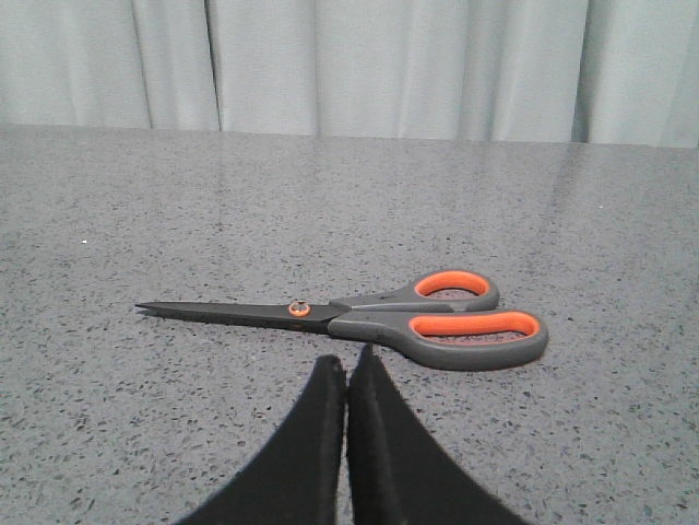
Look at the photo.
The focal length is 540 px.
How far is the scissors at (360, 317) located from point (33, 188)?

30.1 centimetres

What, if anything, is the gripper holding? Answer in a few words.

Nothing

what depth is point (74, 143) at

51.6 centimetres

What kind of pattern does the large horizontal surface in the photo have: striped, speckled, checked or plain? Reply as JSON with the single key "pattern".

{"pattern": "speckled"}

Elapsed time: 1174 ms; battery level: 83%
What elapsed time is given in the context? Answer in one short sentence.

The elapsed time is 1174 ms.

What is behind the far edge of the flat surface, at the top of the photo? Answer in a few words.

White vertical panels

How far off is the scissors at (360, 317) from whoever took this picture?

25.8 centimetres

